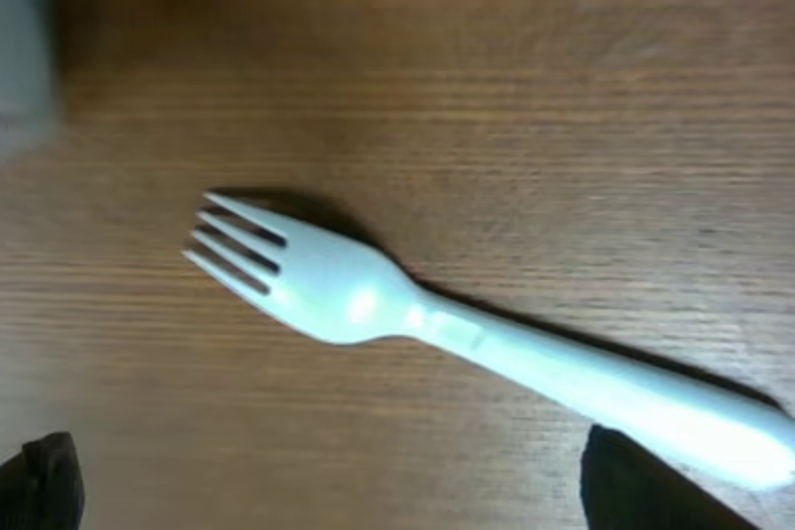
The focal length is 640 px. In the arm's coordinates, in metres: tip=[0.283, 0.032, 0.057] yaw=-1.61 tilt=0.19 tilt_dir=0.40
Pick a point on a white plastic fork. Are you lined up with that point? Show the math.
White plastic fork: pixel (341, 294)
Spot straight below the gripper: (336, 318)
Offset right in the picture: about 0.001 m
Offset up in the picture: about 0.005 m
Picture right, in the arm's axes = (cos(yaw), sin(yaw)) = (cos(-1.61), sin(-1.61)) = (-0.039, -0.999)
Picture up, in the arm's axes = (-sin(yaw), cos(yaw)) = (0.999, -0.039)
Move = offset right * picture right + offset up * picture up = 0.001 * (-0.039, -0.999) + 0.005 * (0.999, -0.039) = (0.005, -0.001) m
Target = tip + move = (0.283, 0.032) + (0.005, -0.001) = (0.288, 0.031) m
Length of the move = sqrt(0.005^2 + (-0.001)^2) = 0.005 m
Lined up (within 0.02 m)? 0.005 < 0.02, so yes
